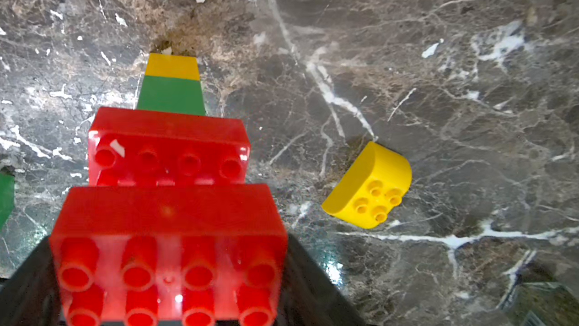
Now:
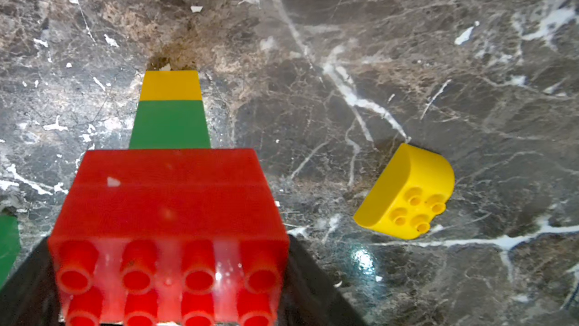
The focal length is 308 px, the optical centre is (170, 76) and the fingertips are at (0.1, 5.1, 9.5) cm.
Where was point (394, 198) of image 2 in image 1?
[358, 189]
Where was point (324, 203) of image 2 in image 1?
[297, 190]
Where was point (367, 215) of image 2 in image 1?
[334, 204]
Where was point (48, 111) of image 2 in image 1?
[56, 79]
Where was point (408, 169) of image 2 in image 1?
[372, 164]
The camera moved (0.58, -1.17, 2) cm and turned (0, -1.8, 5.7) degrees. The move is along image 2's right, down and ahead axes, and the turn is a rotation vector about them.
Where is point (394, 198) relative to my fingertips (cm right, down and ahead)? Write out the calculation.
Same point in image 1: (358, 189)
Lens distortion: small
Corrected for the turn = (358, 189) rotated by (0, 1.8, -5.7) degrees = (382, 171)
Parallax in y = 171 - 198 = -27 px
Pixels from centre = 171 - 76 = 95 px
Depth = (focal length * move down - pixels from centre * move ahead) / parallax = (308 * (-1.17) - 95 * 2) / (-27) = (-360.36 - 190) / (-27) = -550.36 / (-27) = 20.4 cm
Right of the camera: about 14.9 cm
Down from the camera: about 7.5 cm
From the fingertips = (right, down, depth) - fingertips = (14.9, 7.5, 20.4) - (0.1, 5.1, 9.5) = (14.8, 2.4, 10.9) cm
Between the fingers? no
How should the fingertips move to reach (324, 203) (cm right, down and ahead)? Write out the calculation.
Same point in image 1: (297, 190)
Lens distortion: small
Corrected for the turn = (297, 190) rotated by (0, 1.8, -5.7) degrees = (319, 178)
Parallax in y = 178 - 203 = -25 px
Pixels from centre = 178 - 76 = 102 px
Depth = (focal length * move down - pixels from centre * move ahead) / parallax = (308 * (-1.17) - 102 * 2) / (-25) = (-360.36 - 204) / (-25) = -564.36 / (-25) = 22.6 cm
Right of the camera: about 11.4 cm
Down from the camera: about 8.7 cm
From the fingertips = (right, down, depth) - fingertips = (11.4, 8.7, 22.6) - (0.1, 5.1, 9.5) = (11.3, 3.6, 13.1) cm
Between the fingers? no
